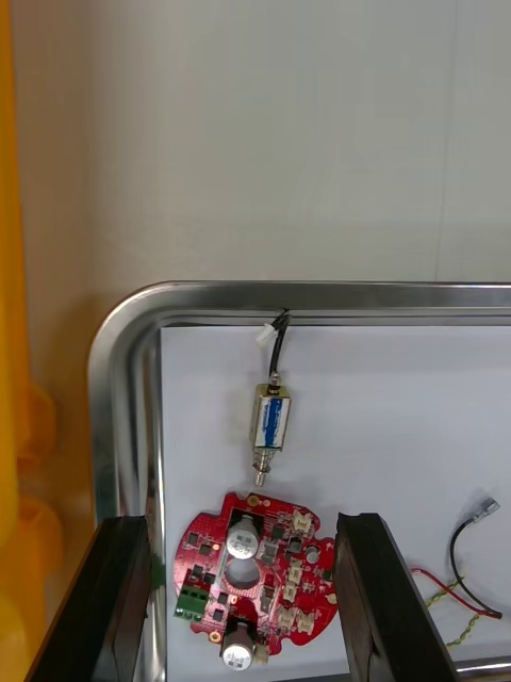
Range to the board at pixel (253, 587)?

Around 0.223 m

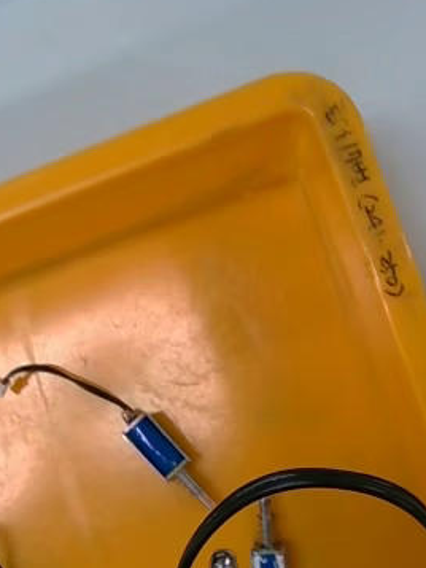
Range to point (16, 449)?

Around 0.296 m

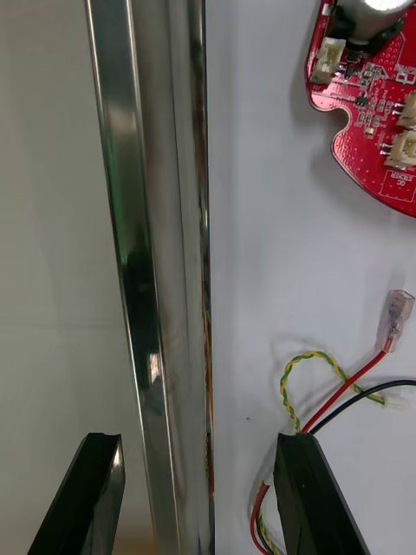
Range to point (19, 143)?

Around 0.125 m

